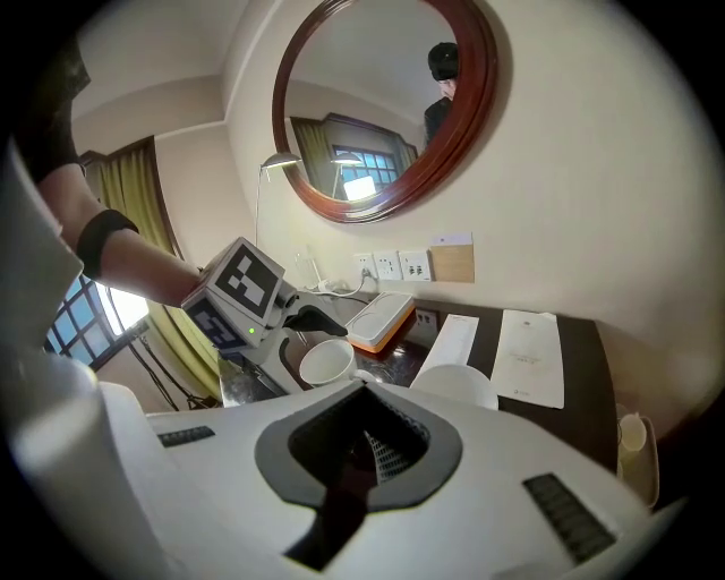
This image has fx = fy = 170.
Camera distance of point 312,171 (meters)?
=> 0.522 meters
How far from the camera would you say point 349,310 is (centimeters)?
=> 54.8 centimeters
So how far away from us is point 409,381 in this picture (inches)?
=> 10.5 inches
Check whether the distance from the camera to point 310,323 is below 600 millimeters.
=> Yes
